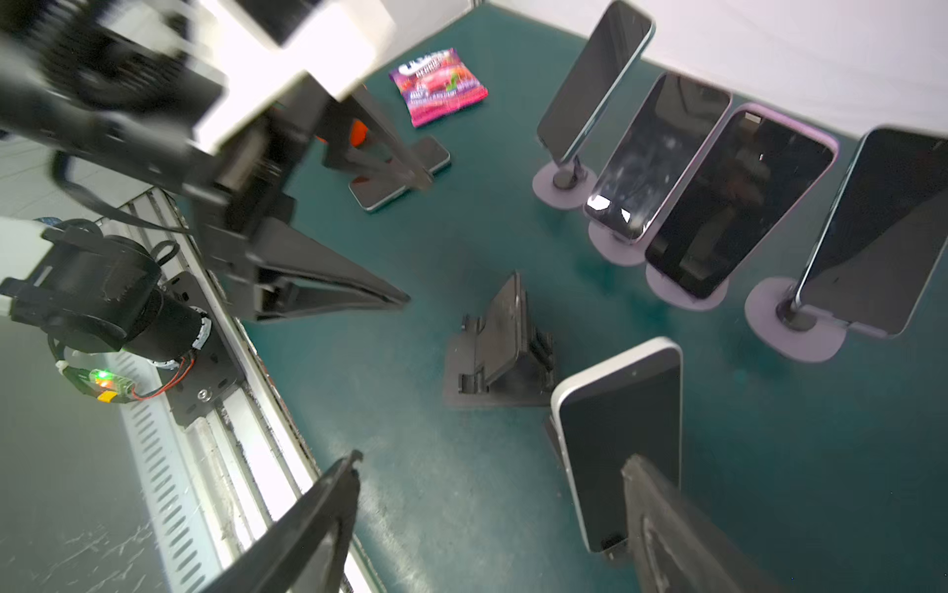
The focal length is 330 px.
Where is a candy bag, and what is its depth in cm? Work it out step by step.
Location: (439, 87)
Opposite edges: (403, 98), (469, 71)
Apparent size = sqrt((469 - 403)^2 + (98 - 71)^2) = 71 px
Actual size: about 12.0 cm
Distance = focal length * actual size / apparent size = 330 * 12.0 / 71 = 55.8 cm
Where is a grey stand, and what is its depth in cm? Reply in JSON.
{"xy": [801, 336], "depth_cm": 32.3}
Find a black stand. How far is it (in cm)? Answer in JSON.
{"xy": [498, 357], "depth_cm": 24.8}
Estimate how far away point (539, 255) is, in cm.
40.5
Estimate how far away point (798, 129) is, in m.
0.223
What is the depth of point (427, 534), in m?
0.282
